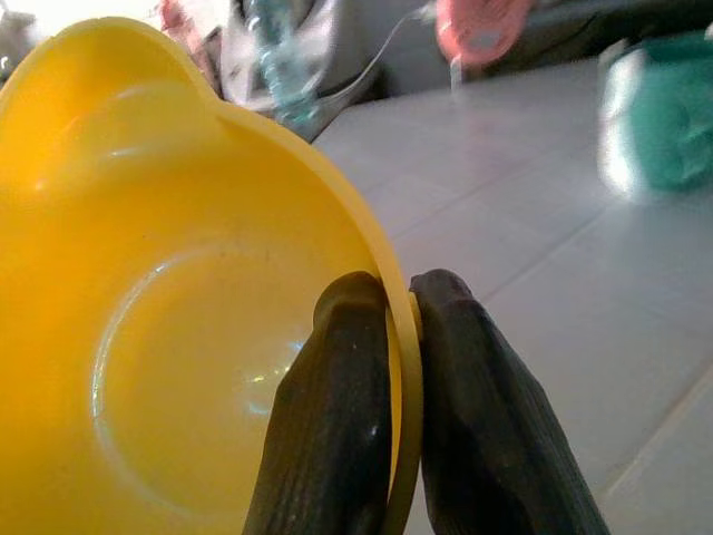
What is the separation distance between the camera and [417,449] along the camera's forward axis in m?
0.069

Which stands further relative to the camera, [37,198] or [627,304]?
[627,304]

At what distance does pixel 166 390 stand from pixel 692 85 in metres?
0.301

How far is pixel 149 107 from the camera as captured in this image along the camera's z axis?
0.375ft

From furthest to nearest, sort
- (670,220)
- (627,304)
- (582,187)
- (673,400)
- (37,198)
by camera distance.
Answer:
(582,187) → (670,220) → (627,304) → (673,400) → (37,198)

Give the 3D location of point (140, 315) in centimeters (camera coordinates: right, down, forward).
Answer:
(-6.7, 1.7, 14.0)

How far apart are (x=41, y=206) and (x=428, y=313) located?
112mm

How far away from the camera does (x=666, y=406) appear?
0.619ft

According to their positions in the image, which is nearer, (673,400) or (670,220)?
(673,400)

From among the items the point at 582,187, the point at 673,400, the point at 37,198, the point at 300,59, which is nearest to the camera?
the point at 37,198

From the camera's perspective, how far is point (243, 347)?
128 mm

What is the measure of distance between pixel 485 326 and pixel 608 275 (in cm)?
23.3

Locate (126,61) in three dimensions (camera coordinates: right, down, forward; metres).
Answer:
(-0.053, -0.046, 0.103)

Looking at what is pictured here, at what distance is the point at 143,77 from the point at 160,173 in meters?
0.027

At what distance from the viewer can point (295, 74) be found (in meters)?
0.758

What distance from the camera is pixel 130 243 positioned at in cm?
13.5

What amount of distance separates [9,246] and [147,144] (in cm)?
4.7

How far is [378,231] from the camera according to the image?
7.5 cm

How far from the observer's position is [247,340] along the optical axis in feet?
0.420

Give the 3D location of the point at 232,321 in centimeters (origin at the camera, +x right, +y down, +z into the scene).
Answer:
(-3.6, 1.7, 13.0)

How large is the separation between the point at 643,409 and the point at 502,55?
640 mm

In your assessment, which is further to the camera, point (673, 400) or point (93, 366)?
point (673, 400)

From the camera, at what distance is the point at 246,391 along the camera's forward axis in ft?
0.413
